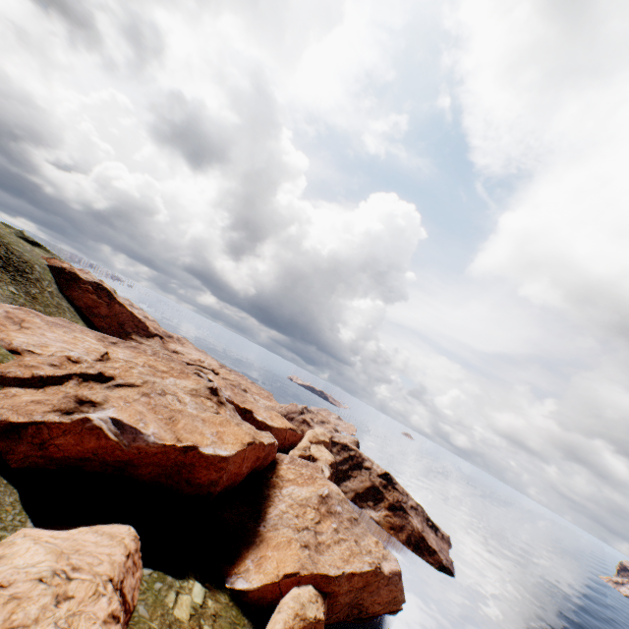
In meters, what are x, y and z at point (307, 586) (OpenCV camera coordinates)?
(-0.76, 28.06, 32.47)

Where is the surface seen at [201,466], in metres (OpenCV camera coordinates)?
(-12.81, 17.29, 35.81)

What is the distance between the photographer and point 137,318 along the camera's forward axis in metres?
72.9

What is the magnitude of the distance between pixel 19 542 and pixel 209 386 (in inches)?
1494

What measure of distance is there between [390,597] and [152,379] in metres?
40.9

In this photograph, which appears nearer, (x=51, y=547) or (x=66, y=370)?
(x=51, y=547)

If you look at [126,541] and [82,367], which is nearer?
[126,541]

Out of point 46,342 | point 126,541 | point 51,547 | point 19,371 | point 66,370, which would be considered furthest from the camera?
point 46,342

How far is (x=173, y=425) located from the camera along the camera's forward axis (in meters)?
38.5

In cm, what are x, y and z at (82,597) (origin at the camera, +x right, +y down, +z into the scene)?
(-1322, 1607, 1789)

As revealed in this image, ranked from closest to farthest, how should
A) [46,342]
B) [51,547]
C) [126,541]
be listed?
[51,547], [126,541], [46,342]

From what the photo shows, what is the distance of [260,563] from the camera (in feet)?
112

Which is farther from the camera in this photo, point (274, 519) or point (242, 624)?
point (274, 519)

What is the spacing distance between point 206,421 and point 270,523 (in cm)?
1568

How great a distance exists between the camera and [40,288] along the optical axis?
2110 inches

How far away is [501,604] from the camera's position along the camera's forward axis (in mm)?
63625

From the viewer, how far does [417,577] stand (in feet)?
185

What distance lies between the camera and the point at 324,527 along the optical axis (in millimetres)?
43719

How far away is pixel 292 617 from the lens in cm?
2811

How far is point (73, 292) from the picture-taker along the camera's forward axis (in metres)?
63.0

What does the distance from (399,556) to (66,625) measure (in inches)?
2411

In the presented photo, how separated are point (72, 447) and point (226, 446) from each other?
16304mm

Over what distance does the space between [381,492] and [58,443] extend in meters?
68.0
